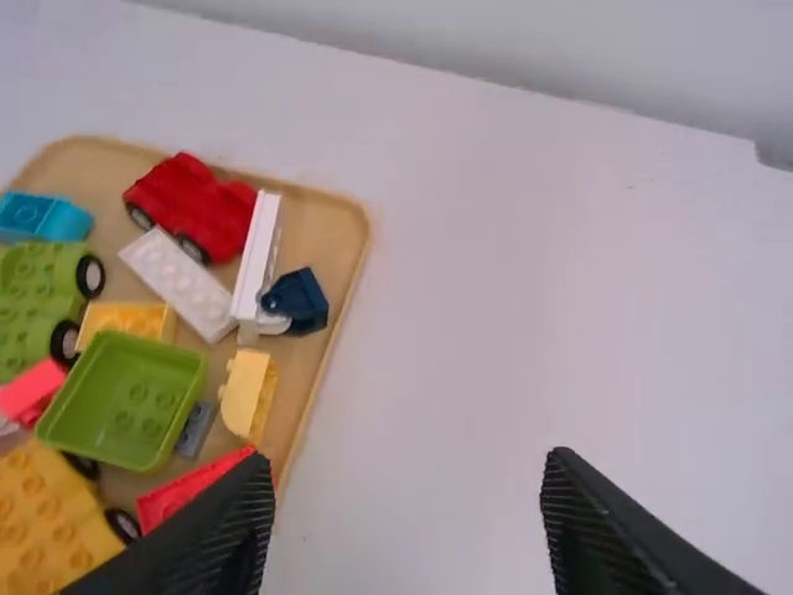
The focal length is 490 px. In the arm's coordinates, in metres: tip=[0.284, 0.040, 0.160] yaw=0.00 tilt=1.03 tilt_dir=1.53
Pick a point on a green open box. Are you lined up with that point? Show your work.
Green open box: at (124, 401)
Spot straight below the gripper: (384, 562)
Gap right in the image ≈ -0.147 m
Gap up in the image ≈ 0.077 m
Image right, in the arm's axes = (cos(yaw), sin(yaw)) = (cos(0.00), sin(0.00)) = (1.000, 0.000)
Image up, in the arm's axes = (-sin(yaw), cos(yaw)) = (0.000, 1.000)
Move = gap right * image right + gap up * image up = -0.147 * (1.000, 0.000) + 0.077 * (0.000, 1.000) = (-0.147, 0.077) m
New position = tip + move = (0.284, 0.040) + (-0.147, 0.077) = (0.137, 0.117) m
Length of the move = sqrt((-0.147)^2 + 0.077^2) = 0.166 m
Lined up (within 0.02 m)? 0.166 >= 0.02, so no
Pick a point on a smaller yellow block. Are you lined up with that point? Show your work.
Smaller yellow block: at (131, 319)
Spot straight below the gripper: (384, 562)
Gap right in the image ≈ -0.158 m
Gap up in the image ≈ 0.129 m
Image right, in the arm's axes = (cos(yaw), sin(yaw)) = (cos(0.00), sin(0.00)) = (1.000, 0.000)
Image up, in the arm's axes = (-sin(yaw), cos(yaw)) = (0.000, 1.000)
Move = gap right * image right + gap up * image up = -0.158 * (1.000, 0.000) + 0.129 * (0.000, 1.000) = (-0.158, 0.129) m
New position = tip + move = (0.284, 0.040) + (-0.158, 0.129) = (0.126, 0.169) m
Length of the move = sqrt((-0.158)^2 + 0.129^2) = 0.204 m
Lined up (within 0.02 m)? 0.204 >= 0.02, so no
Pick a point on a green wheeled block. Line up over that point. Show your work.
Green wheeled block: at (37, 299)
Spot straight below the gripper: (384, 562)
Gap right in the image ≈ -0.218 m
Gap up in the image ≈ 0.140 m
Image right, in the arm's axes = (cos(yaw), sin(yaw)) = (cos(0.00), sin(0.00)) = (1.000, 0.000)
Image up, in the arm's axes = (-sin(yaw), cos(yaw)) = (0.000, 1.000)
Move = gap right * image right + gap up * image up = -0.218 * (1.000, 0.000) + 0.140 * (0.000, 1.000) = (-0.218, 0.140) m
New position = tip + move = (0.284, 0.040) + (-0.218, 0.140) = (0.066, 0.180) m
Length of the move = sqrt((-0.218)^2 + 0.140^2) = 0.259 m
Already lined up (within 0.02 m)? 0.259 >= 0.02, so no
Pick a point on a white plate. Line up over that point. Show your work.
White plate: at (181, 283)
Spot straight below the gripper: (384, 562)
Gap right in the image ≈ -0.138 m
Gap up in the image ≈ 0.160 m
Image right, in the arm's axes = (cos(yaw), sin(yaw)) = (cos(0.00), sin(0.00)) = (1.000, 0.000)
Image up, in the arm's axes = (-sin(yaw), cos(yaw)) = (0.000, 1.000)
Move = gap right * image right + gap up * image up = -0.138 * (1.000, 0.000) + 0.160 * (0.000, 1.000) = (-0.138, 0.160) m
New position = tip + move = (0.284, 0.040) + (-0.138, 0.160) = (0.146, 0.200) m
Length of the move = sqrt((-0.138)^2 + 0.160^2) = 0.211 m
Already lined up (within 0.02 m)? 0.211 >= 0.02, so no
